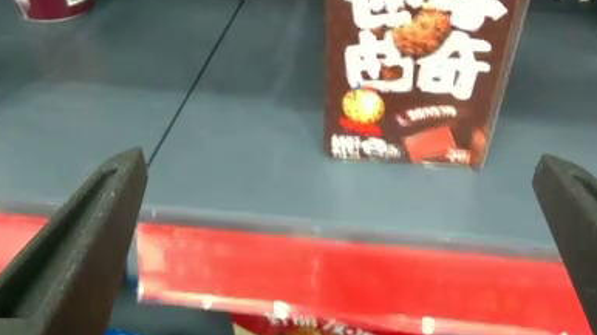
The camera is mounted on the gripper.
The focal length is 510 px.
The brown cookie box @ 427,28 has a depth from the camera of 8.9 in.
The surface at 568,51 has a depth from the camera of 14.7 in.
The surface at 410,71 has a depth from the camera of 9.5 in.
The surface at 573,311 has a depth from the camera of 9.1 in.
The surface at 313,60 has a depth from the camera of 14.6 in.
